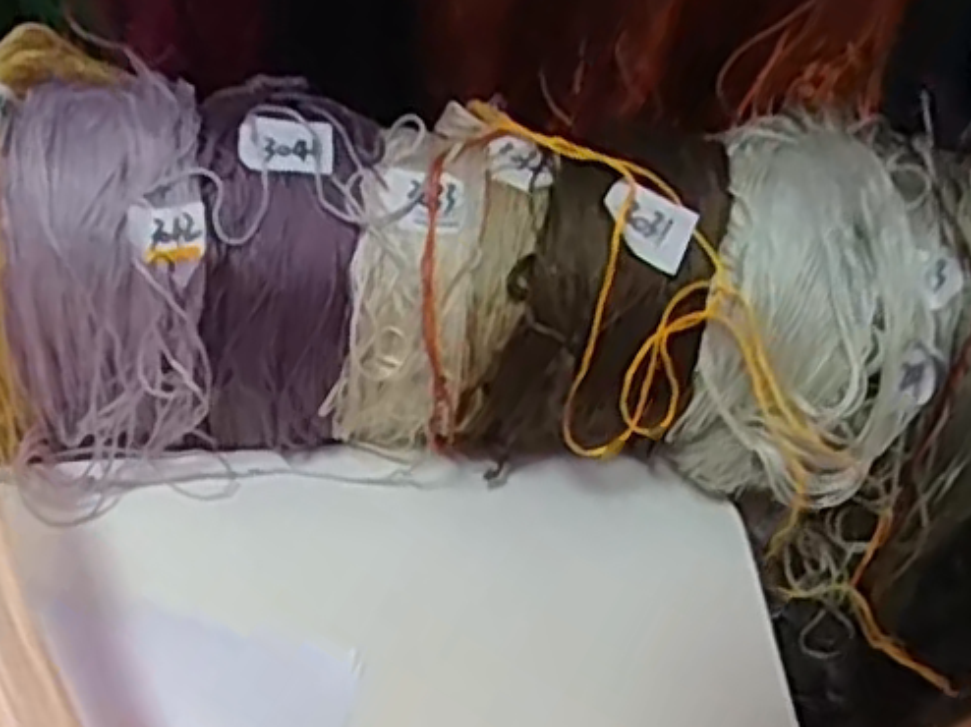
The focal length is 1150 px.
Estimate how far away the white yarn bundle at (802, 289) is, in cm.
37.2
